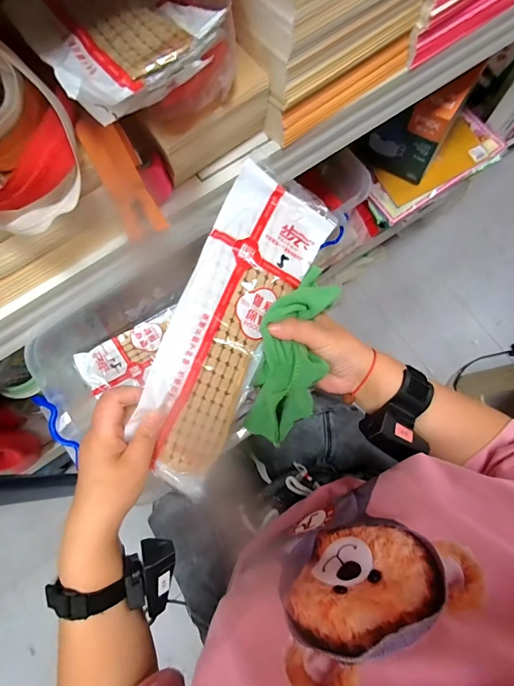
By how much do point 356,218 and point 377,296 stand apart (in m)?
0.340

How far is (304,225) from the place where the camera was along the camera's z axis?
1.204ft

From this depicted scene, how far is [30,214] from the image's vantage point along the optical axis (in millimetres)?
322

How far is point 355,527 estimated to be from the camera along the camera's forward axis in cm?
26.8

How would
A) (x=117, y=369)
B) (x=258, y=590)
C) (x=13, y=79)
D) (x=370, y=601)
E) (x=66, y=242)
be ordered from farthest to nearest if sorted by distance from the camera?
1. (x=117, y=369)
2. (x=66, y=242)
3. (x=13, y=79)
4. (x=258, y=590)
5. (x=370, y=601)

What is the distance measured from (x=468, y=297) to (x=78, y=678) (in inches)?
45.59

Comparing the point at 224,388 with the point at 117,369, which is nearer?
the point at 224,388

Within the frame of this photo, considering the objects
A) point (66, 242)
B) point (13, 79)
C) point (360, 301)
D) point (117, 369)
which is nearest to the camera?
point (13, 79)

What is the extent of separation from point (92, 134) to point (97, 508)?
318 mm

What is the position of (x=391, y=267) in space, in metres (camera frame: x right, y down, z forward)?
(0.396, -0.213, 1.103)

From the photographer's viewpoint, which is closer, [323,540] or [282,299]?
[323,540]

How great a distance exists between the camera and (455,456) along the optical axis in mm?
360

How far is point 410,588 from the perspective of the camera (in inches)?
8.57

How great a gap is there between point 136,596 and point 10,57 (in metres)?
0.434

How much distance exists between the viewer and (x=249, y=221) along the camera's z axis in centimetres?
34.9

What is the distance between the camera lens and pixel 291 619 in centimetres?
22.3

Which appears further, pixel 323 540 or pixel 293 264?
pixel 293 264

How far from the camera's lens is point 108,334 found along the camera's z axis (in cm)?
54.0

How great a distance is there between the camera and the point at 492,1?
0.485 metres

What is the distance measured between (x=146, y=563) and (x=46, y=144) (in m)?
0.356

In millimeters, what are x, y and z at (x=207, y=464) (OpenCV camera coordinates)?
(-51, 125, 358)

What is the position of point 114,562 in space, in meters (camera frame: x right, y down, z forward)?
(-0.125, 0.193, 0.297)

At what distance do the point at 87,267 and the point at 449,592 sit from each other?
441 mm
